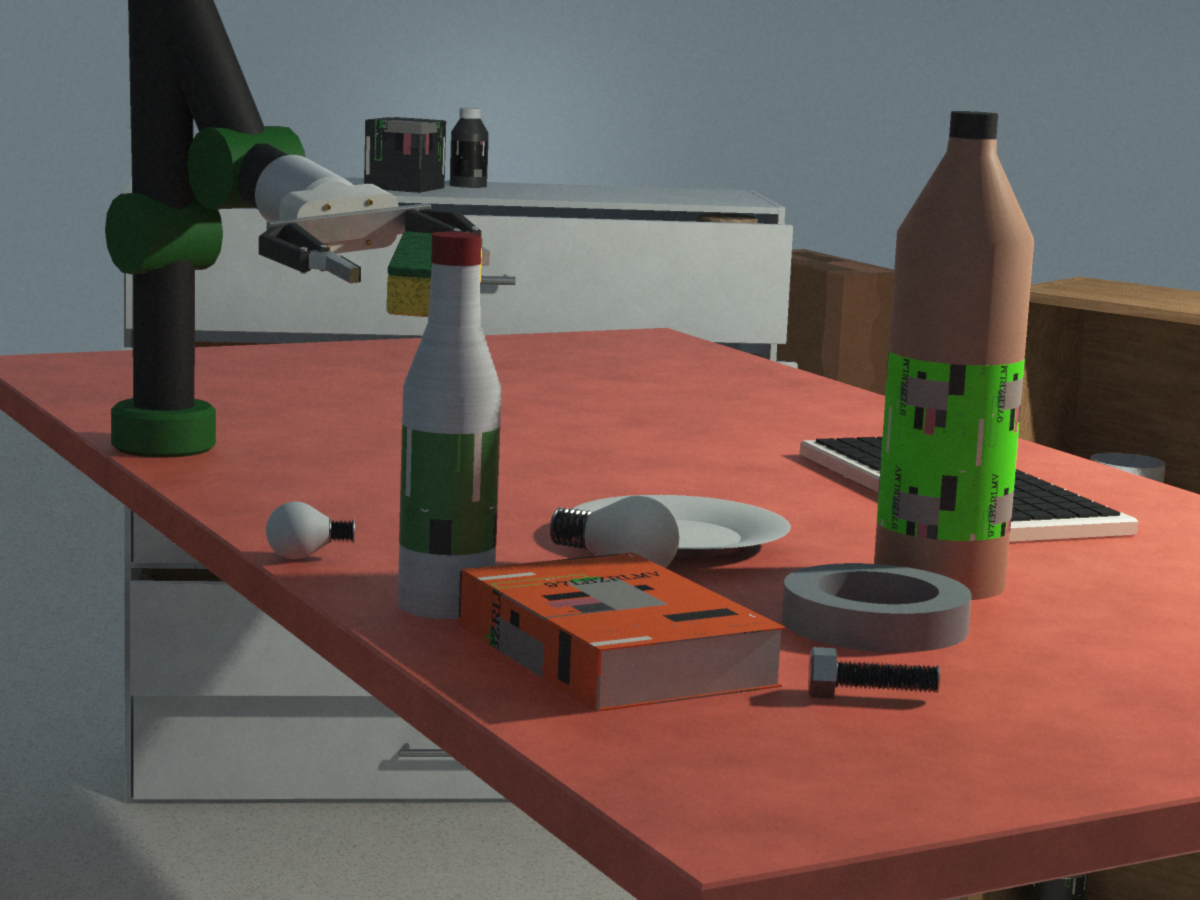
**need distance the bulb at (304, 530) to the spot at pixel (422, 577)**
0.14 m.

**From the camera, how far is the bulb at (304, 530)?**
1.47 m.

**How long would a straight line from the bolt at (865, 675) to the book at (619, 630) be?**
0.14 m.

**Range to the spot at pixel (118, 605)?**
4.01 m.

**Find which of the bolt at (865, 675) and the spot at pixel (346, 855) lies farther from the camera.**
The spot at pixel (346, 855).

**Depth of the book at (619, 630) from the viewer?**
1.24 m.

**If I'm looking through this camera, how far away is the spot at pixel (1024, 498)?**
1.69 m.

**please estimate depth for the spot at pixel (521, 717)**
1.20 m.

